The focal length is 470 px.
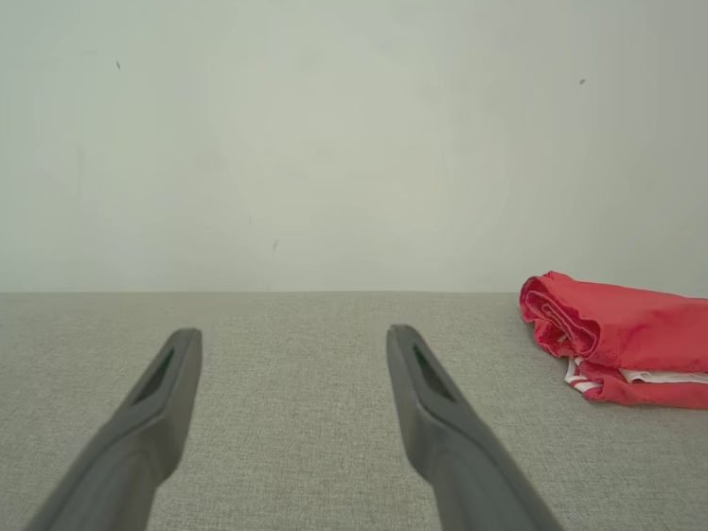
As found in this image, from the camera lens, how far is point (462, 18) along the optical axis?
1.889 ft

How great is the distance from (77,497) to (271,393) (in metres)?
0.25

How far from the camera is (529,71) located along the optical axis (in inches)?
23.19

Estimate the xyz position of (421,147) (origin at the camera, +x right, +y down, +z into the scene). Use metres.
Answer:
(0.083, -0.146, 0.617)

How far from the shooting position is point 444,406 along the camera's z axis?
0.09m

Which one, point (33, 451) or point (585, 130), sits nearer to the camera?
point (33, 451)

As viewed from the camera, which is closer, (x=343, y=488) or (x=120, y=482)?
(x=120, y=482)

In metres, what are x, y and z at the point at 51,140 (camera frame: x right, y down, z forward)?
(-0.416, -0.174, 0.624)

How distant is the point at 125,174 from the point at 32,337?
0.32m

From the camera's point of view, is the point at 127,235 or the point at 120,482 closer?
the point at 120,482

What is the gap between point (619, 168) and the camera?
61.7 centimetres

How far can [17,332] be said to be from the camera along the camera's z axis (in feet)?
1.27

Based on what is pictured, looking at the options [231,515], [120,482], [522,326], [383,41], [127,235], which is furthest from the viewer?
[127,235]

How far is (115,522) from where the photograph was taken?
61 mm

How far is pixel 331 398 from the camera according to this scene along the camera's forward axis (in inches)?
11.96

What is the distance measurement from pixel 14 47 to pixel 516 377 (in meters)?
0.71

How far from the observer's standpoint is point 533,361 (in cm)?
35.6

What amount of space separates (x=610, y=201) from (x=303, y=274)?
408mm

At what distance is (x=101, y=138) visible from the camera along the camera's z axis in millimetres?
623

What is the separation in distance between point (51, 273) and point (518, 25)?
716mm

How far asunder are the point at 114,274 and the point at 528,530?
0.73m

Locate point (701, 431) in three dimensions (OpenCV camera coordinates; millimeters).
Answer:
(213, 101, 287)

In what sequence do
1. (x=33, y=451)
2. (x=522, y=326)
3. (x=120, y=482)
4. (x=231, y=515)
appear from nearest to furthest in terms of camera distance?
(x=120, y=482) → (x=231, y=515) → (x=33, y=451) → (x=522, y=326)
